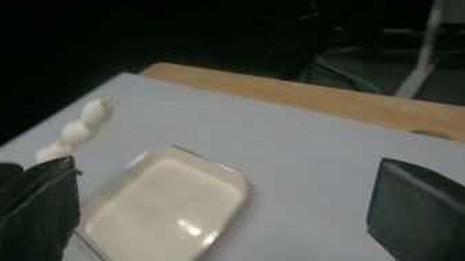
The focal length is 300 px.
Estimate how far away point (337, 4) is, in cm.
168.0
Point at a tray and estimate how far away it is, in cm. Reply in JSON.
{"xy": [224, 175], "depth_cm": 32.2}
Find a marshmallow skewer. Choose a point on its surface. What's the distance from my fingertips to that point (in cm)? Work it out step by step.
Where the fingertips would meet: at (215, 168), depth ~ 11.2 cm
Marshmallow skewer: at (77, 130), depth ~ 23.5 cm
Ahead = object depth - fingertip depth = 23.5 - 11.2 = 12.3 cm
Right of the fingertips ~ -10.0 cm
Down from the fingertips ~ -2.3 cm
Straight-line distance = sqrt(ahead**2 + right**2 + down**2) = sqrt(12.3**2 + (-10.0)**2 + (-2.3)**2) = 16.0 cm
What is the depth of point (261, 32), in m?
1.607
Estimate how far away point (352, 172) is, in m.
0.296
